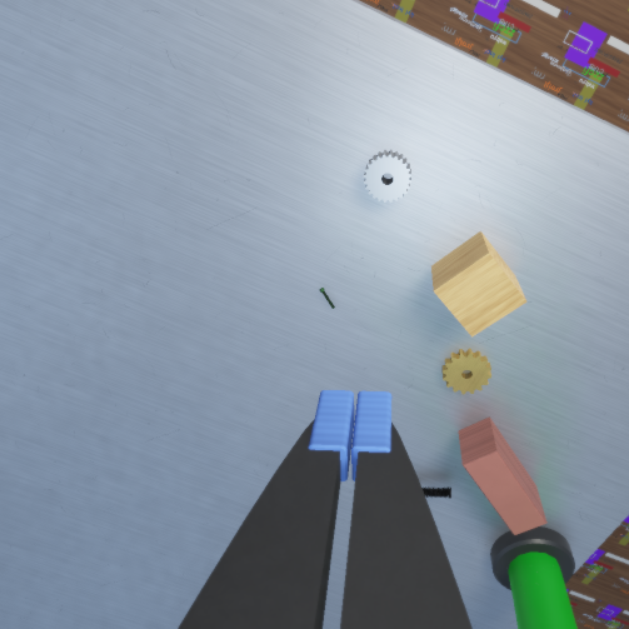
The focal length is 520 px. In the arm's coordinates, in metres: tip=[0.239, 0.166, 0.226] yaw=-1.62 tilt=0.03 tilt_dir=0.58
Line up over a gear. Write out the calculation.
Gear: pixel (385, 184)
Going straight down, the gripper lands at: (391, 173)
Error right in the picture ≈ -0.004 m
Error up in the picture ≈ -0.003 m
Picture right, in the arm's axes = (cos(yaw), sin(yaw)) = (cos(-1.62), sin(-1.62)) = (-0.049, -0.999)
Picture up, in the arm's axes = (-sin(yaw), cos(yaw)) = (0.999, -0.049)
Move = error right × picture right + error up × picture up = -0.004 × (-0.049, -0.999) + (-0.003) × (0.999, -0.049) = (-0.003, 0.004) m
Target = tip + move = (0.239, 0.166) + (-0.003, 0.004) = (0.236, 0.170) m
Length of the move = √((-0.003)² + 0.004²) = 0.005 m
Lined up before moving (within 0.02 m)? 0.005 < 0.02, so yes
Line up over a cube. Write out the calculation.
Cube: pixel (477, 284)
Going straight down, the gripper lands at: (391, 173)
Error right in the picture ≈ 0.070 m
Error up in the picture ≈ -0.072 m
Picture right, in the arm's axes = (cos(yaw), sin(yaw)) = (cos(-1.62), sin(-1.62)) = (-0.049, -0.999)
Picture up, in the arm's axes = (-sin(yaw), cos(yaw)) = (0.999, -0.049)
Move = error right × picture right + error up × picture up = 0.070 × (-0.049, -0.999) + (-0.072) × (0.999, -0.049) = (-0.075, -0.066) m
Target = tip + move = (0.239, 0.166) + (-0.075, -0.066) = (0.164, 0.100) m
Length of the move = √((-0.075)² + (-0.066)²) = 0.100 m
Lined up before moving (within 0.02 m)? 0.100 ≥ 0.02, so no
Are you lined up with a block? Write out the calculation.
Block: pixel (500, 477)
Going straight down, the gripper lands at: (391, 173)
Error right in the picture ≈ 0.108 m
Error up in the picture ≈ -0.267 m
Picture right, in the arm's axes = (cos(yaw), sin(yaw)) = (cos(-1.62), sin(-1.62)) = (-0.049, -0.999)
Picture up, in the arm's axes = (-sin(yaw), cos(yaw)) = (0.999, -0.049)
Move = error right × picture right + error up × picture up = 0.108 × (-0.049, -0.999) + (-0.267) × (0.999, -0.049) = (-0.272, -0.095) m
Target = tip + move = (0.239, 0.166) + (-0.272, -0.095) = (-0.033, 0.071) m
Length of the move = √((-0.272)² + (-0.095)²) = 0.288 m
Lined up (within 0.02 m)? 0.288 ≥ 0.02, so no
